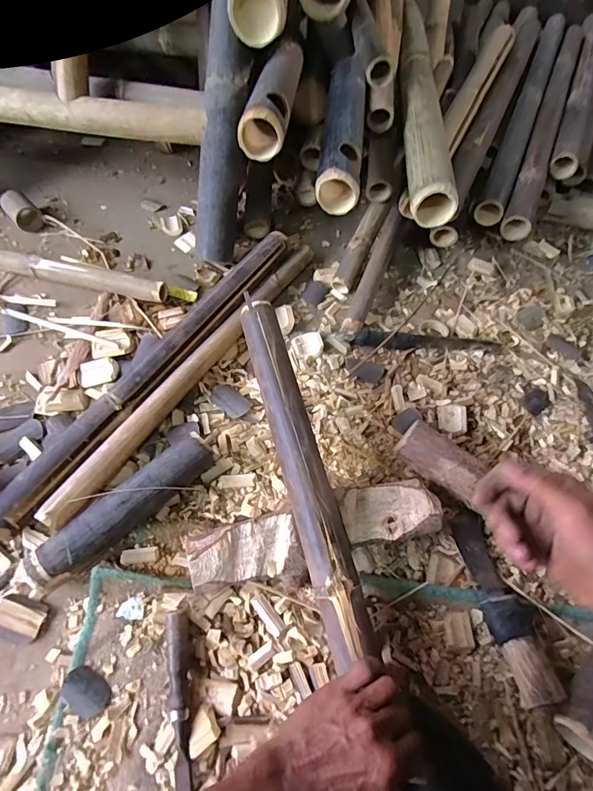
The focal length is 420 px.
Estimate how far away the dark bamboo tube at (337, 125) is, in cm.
71.9
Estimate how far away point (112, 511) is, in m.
0.540
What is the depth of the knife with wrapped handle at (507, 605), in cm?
53.3
